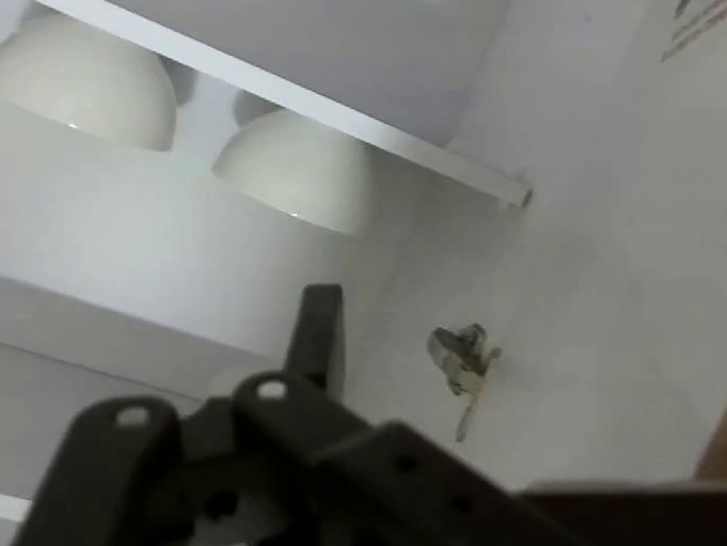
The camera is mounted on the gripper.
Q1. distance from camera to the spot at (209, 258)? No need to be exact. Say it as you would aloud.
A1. Seven hundred sixty-four millimetres

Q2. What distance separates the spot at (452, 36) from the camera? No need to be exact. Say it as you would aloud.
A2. Six hundred ninety-three millimetres

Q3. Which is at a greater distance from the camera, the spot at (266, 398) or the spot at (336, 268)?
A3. The spot at (336, 268)

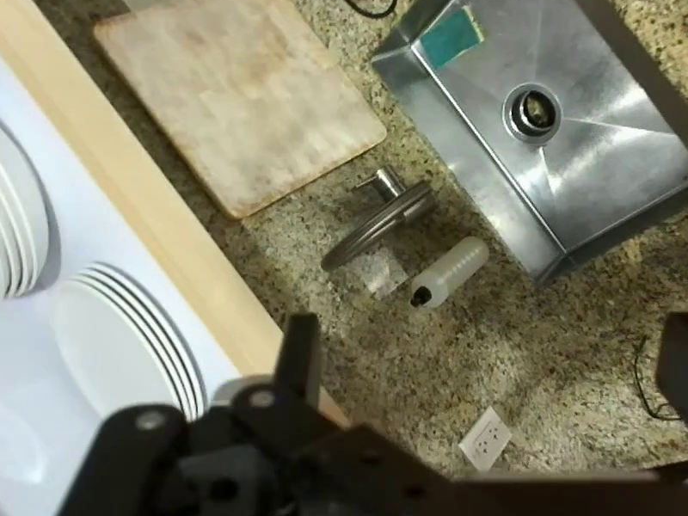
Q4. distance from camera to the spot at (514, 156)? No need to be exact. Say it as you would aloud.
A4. One thousand one hundred seventy-five millimetres

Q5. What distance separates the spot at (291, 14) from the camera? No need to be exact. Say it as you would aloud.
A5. One thousand two hundred twenty-eight millimetres

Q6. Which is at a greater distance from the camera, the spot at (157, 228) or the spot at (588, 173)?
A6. The spot at (588, 173)

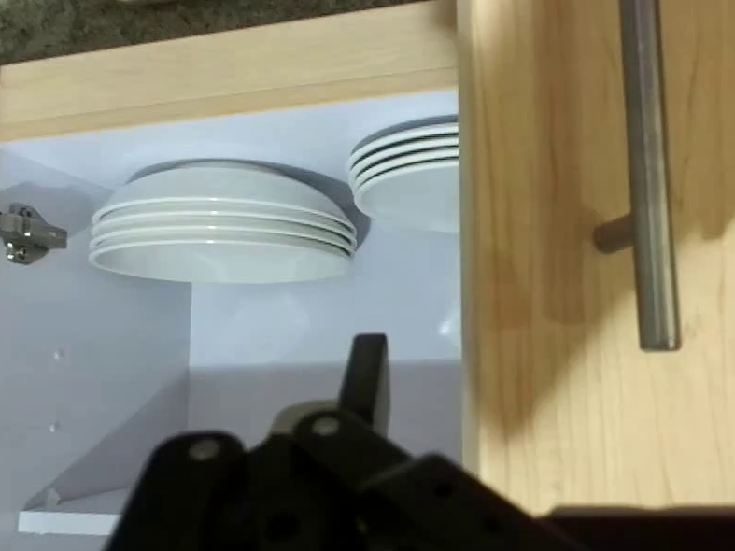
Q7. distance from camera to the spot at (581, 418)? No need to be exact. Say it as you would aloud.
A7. Two hundred five millimetres

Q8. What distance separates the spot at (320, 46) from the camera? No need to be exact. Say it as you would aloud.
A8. Four hundred ninety-five millimetres

